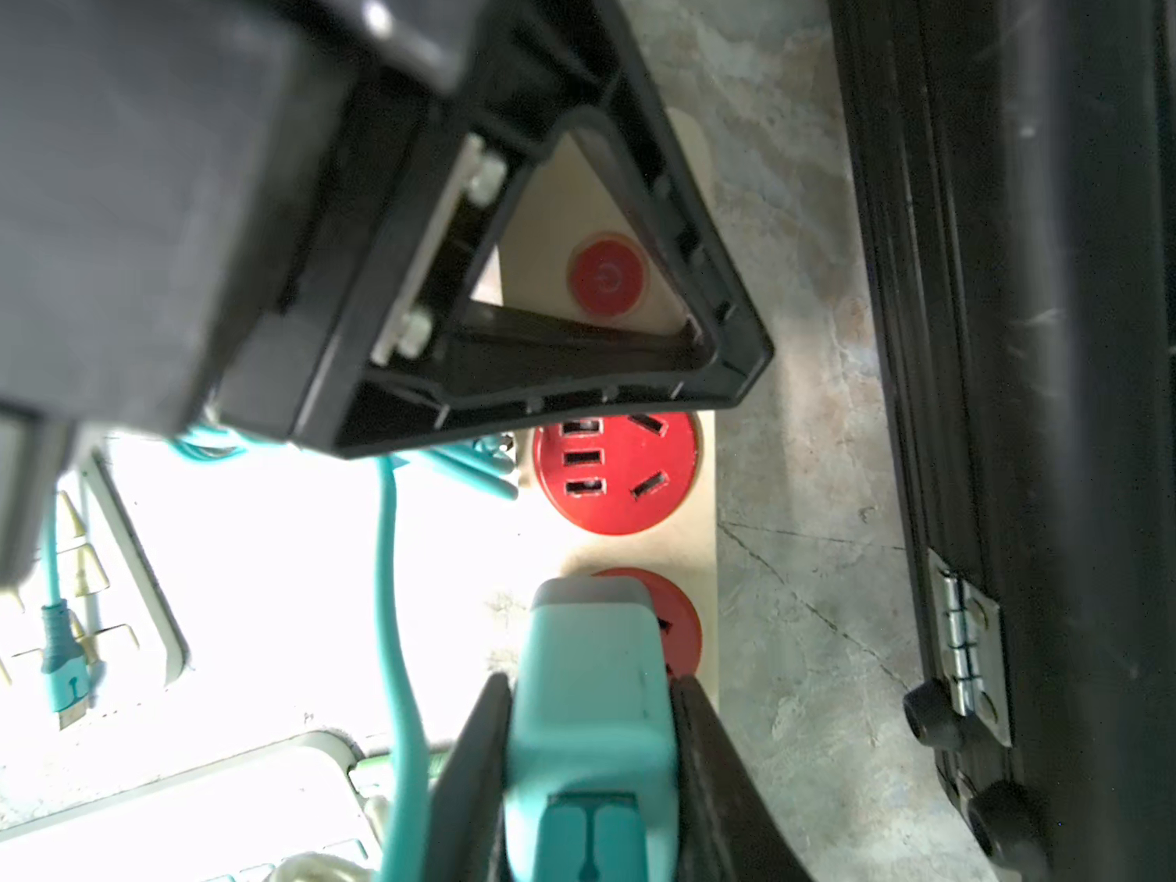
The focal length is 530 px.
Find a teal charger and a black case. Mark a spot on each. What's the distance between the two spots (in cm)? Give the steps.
Teal charger: pixel (591, 747), depth ~ 7.3 cm
Black case: pixel (1080, 90), depth ~ 7.2 cm
Difference in the image plane ~ 10.8 cm
Depth difference = 7.3 - 7.2 = 0.1 cm
Distance = sqrt(difference in the image plane**2 + depth difference**2) = sqrt(10.8**2 + 0.1**2) = 10.8 cm
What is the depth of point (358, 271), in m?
0.06
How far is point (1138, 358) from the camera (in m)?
0.08
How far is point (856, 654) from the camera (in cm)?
15.7
